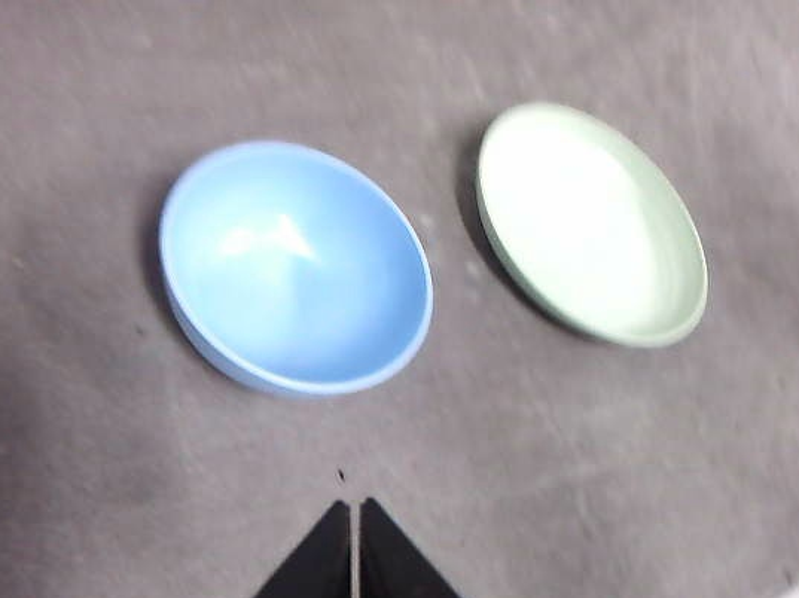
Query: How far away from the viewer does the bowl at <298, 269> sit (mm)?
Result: 382 mm, roughly.
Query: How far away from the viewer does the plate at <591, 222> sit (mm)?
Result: 522 mm, roughly.
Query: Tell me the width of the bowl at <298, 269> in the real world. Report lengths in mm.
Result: About 143 mm across.
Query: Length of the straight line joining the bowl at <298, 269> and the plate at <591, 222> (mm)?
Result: approx 261 mm
